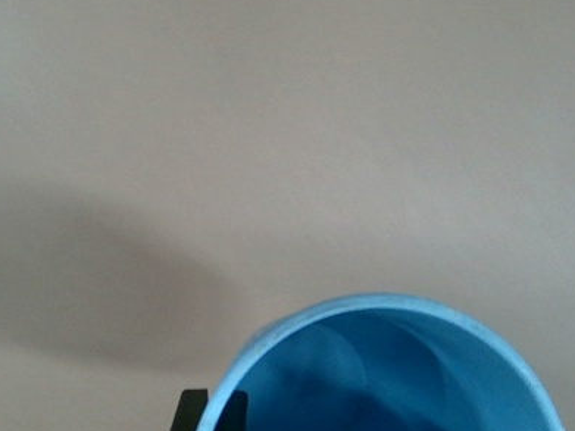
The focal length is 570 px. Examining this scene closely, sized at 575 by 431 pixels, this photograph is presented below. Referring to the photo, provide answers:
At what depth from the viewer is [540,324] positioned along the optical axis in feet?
1.078

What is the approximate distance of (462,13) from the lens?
0.303 metres

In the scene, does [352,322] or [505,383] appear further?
[352,322]

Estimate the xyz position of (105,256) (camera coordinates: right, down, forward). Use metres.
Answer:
(-0.091, 0.021, 0.278)

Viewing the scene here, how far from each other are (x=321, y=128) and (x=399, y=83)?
0.047 m

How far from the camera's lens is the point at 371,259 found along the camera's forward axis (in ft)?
1.007

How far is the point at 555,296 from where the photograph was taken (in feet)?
1.079

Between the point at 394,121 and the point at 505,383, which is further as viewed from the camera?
the point at 394,121

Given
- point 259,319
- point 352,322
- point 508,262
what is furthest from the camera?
point 508,262

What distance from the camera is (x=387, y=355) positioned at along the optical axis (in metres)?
0.203

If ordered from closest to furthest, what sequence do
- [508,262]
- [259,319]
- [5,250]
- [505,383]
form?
[505,383] < [5,250] < [259,319] < [508,262]

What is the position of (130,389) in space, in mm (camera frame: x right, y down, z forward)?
(-82, 90, 287)

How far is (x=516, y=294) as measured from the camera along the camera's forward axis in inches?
12.78

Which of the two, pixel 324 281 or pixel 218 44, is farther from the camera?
pixel 324 281

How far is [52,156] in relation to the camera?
268mm

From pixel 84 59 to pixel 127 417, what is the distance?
18.1cm

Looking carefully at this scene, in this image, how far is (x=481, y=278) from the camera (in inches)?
12.61

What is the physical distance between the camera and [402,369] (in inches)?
7.83

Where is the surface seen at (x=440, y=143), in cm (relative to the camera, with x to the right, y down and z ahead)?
(8.0, -3.8, 30.8)

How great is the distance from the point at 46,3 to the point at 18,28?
0.057ft

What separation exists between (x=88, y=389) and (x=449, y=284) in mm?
200

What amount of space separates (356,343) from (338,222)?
0.097m

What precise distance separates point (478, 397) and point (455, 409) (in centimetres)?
1.3
